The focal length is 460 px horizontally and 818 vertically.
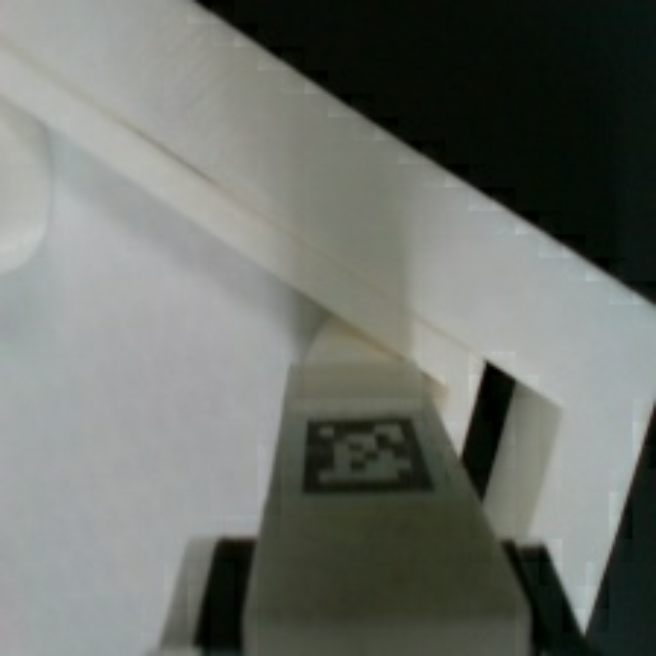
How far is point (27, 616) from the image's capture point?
16.0 cm

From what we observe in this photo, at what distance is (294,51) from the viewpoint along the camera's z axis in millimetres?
129

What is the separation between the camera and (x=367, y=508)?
6.7 centimetres

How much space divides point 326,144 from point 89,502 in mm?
106

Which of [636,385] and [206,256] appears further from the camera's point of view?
[206,256]

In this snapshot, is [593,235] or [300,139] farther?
[593,235]

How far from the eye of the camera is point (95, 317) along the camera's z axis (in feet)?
0.47

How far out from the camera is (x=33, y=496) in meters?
0.15

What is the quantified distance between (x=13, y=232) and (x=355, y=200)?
0.302ft

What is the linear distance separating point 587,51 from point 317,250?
80 mm

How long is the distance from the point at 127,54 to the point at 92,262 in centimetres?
4.8

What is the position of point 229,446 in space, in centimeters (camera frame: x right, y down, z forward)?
(-3.2, 2.2, 14.5)

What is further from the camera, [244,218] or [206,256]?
[206,256]

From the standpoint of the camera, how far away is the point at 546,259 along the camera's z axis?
106 millimetres

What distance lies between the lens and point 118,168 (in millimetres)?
109

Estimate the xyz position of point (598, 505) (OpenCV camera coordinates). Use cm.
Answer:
(6.4, 2.5, 11.1)

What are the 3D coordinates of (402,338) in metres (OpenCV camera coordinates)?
(0.017, 0.002, 0.111)

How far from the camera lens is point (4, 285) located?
5.59 inches

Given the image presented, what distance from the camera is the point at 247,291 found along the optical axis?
13.8cm

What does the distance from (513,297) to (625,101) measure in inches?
2.01

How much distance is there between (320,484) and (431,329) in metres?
0.05
